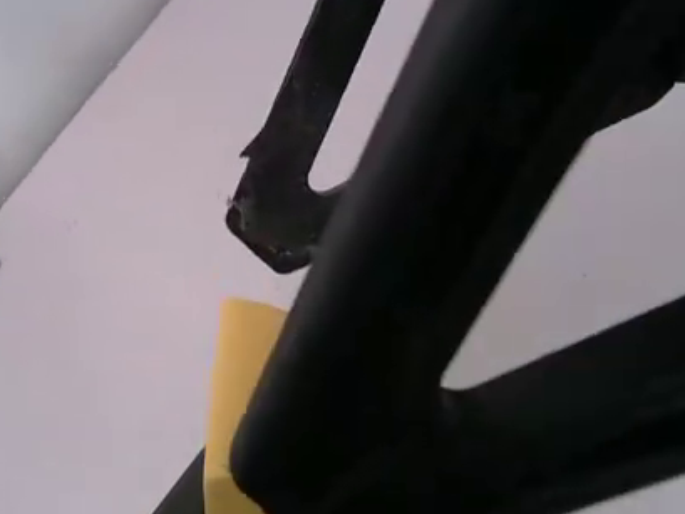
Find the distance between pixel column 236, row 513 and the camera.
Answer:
The camera is 6.4 cm from pixel column 236, row 513.
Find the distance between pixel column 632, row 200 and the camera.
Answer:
The camera is 28.7 cm from pixel column 632, row 200.
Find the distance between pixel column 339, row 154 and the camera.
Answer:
The camera is 33.6 cm from pixel column 339, row 154.
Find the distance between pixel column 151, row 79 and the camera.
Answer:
The camera is 40.4 cm from pixel column 151, row 79.
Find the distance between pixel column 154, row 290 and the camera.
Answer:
The camera is 32.1 cm from pixel column 154, row 290.
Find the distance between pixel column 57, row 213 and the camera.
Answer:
The camera is 36.4 cm from pixel column 57, row 213.
